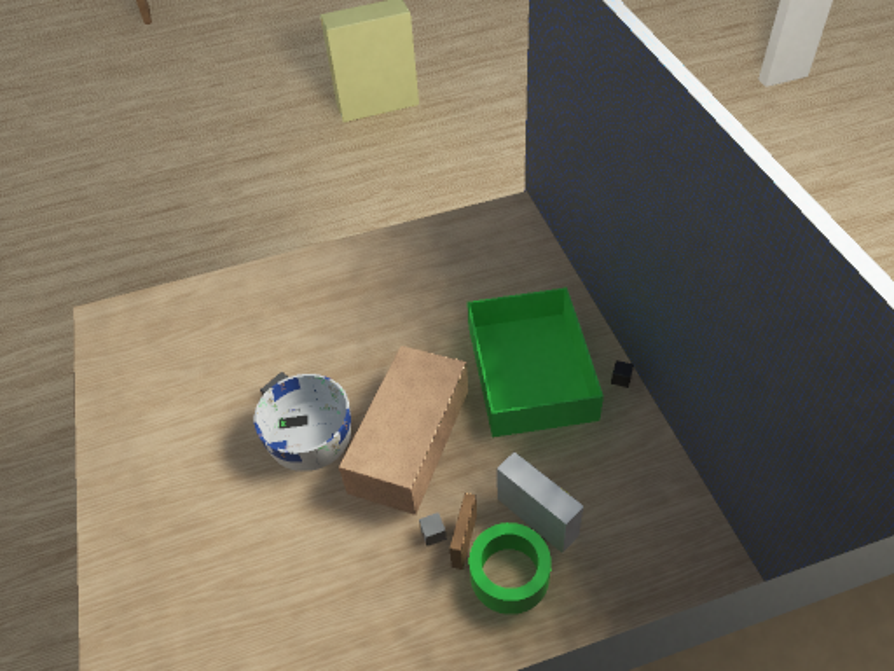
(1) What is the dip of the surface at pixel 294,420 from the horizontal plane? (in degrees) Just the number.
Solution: 1
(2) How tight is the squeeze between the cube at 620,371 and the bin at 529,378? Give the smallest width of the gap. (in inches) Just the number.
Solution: 1.4
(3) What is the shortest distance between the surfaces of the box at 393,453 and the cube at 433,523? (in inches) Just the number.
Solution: 0.9
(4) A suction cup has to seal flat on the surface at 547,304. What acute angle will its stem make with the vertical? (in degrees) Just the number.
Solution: 90
